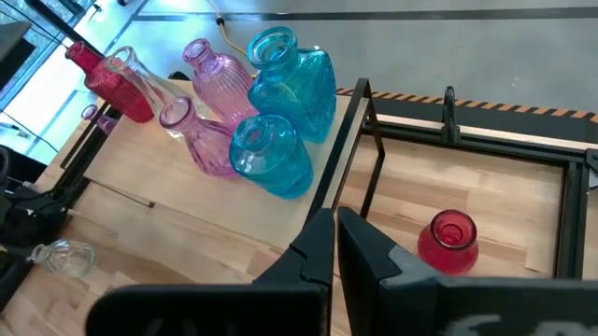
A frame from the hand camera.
Q1. If the red vase @ 106,83 started tipping sideways toward the pink vase @ 222,80, which side of the red vase @ 106,83, left or right as the camera sees it, would need a brace?
A1. right

Q2. Would the red vase @ 106,83 need a longer hook than the blue vase @ 291,93 to pull it in to the camera?
A2. yes

Q3. If a torch held at the camera lights two identical objects, which ends up lit more weakly, the blue vase @ 291,93 or the red vase @ 106,83?
A3. the red vase

Q4. Suppose a robot labels objects in order along a horizontal pass, and the red vase @ 106,83 gets a later label than the blue vase @ 291,93. Did it start at the left or right?
A4. right

